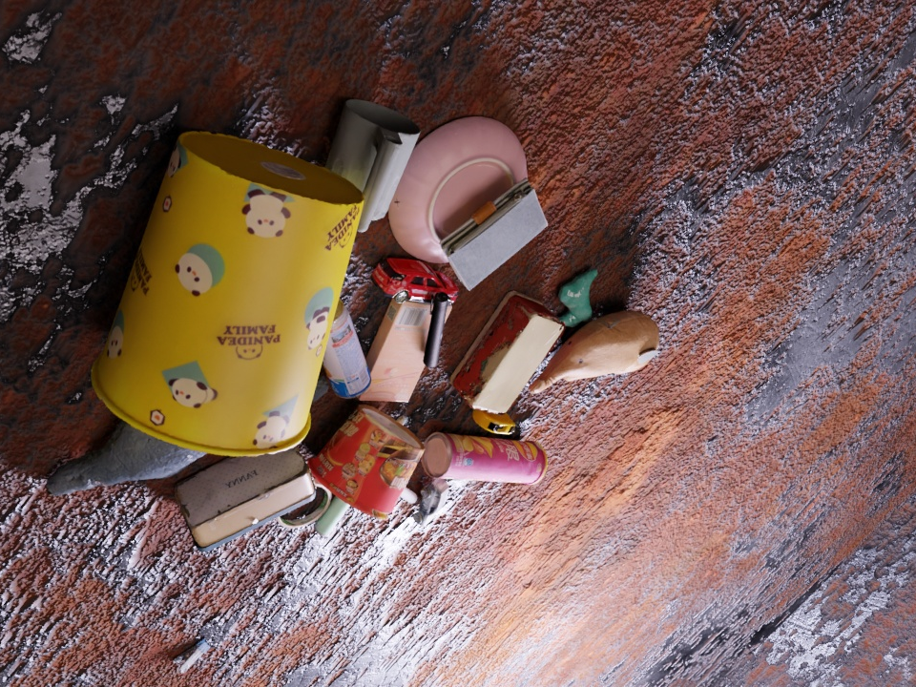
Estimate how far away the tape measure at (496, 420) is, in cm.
131.3
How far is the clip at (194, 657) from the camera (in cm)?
133.1
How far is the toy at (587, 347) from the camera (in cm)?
132.3
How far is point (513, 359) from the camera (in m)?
1.20
